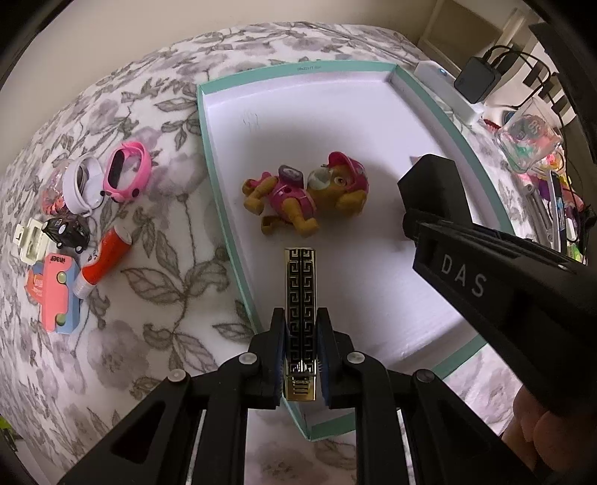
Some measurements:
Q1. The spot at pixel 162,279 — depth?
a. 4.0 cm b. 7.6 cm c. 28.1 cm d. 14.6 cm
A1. d. 14.6 cm

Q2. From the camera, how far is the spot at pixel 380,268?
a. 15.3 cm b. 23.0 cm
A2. a. 15.3 cm

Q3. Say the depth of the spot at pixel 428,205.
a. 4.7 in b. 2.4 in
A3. a. 4.7 in

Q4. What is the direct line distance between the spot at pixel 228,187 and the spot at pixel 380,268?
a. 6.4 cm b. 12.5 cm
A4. b. 12.5 cm

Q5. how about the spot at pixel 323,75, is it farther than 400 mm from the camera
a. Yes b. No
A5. b. No

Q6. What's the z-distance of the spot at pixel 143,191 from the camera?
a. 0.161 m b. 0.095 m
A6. a. 0.161 m

